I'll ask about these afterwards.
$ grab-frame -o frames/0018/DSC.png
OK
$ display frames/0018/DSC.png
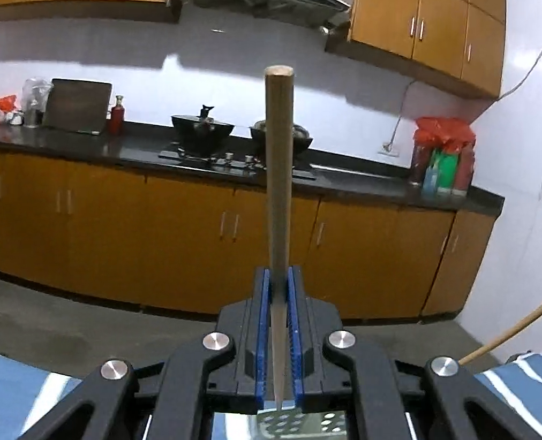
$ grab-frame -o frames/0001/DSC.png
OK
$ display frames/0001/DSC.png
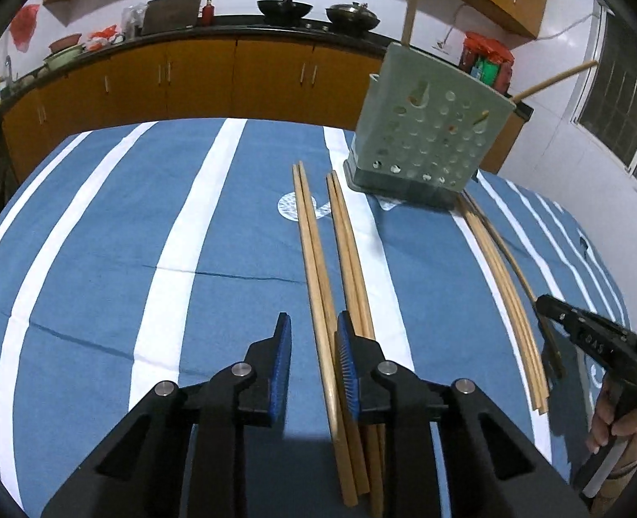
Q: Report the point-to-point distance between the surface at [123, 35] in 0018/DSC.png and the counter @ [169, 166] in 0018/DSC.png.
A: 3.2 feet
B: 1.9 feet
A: A
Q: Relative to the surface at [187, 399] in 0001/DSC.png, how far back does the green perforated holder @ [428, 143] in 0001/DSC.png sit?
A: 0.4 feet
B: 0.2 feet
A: A
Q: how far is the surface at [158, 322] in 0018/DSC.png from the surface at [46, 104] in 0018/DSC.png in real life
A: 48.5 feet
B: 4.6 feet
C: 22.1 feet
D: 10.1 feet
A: B
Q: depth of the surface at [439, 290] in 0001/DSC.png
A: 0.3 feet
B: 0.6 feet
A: B
